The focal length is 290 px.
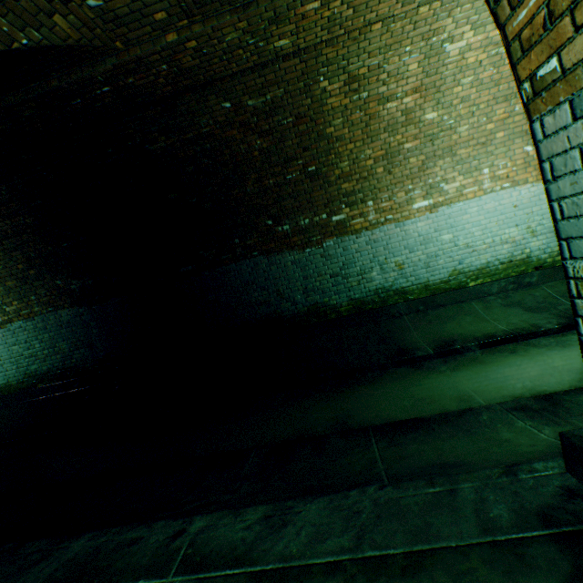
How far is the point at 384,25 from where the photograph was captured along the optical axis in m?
3.97

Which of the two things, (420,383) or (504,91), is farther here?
(504,91)

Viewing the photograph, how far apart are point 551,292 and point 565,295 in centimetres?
19

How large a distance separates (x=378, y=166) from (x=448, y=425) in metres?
4.63

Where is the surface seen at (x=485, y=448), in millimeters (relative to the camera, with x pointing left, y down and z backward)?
(-1489, 1203, -2232)

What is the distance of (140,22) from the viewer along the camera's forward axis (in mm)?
3100

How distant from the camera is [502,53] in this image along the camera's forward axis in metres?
4.58

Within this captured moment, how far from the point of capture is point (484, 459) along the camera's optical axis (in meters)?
2.02

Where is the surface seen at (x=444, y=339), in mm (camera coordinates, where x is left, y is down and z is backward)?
(-2567, 800, -4875)

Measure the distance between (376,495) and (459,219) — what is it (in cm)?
545

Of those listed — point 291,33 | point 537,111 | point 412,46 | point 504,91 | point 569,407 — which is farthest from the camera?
point 504,91

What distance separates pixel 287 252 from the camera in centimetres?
607

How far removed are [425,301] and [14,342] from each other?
945cm

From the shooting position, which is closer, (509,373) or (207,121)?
(509,373)

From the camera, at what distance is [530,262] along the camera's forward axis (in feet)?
18.4

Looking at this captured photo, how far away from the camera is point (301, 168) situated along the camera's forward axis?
557 centimetres

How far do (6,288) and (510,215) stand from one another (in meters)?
10.9

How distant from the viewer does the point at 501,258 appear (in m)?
5.67

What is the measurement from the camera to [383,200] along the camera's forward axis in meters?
5.74

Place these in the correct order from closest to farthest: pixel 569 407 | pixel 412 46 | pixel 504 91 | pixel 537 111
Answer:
pixel 537 111 < pixel 569 407 < pixel 412 46 < pixel 504 91

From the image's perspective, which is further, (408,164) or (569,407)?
(408,164)

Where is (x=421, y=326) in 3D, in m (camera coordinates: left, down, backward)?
(-2.42, 0.65, -5.43)

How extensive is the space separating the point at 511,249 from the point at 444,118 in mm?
2752
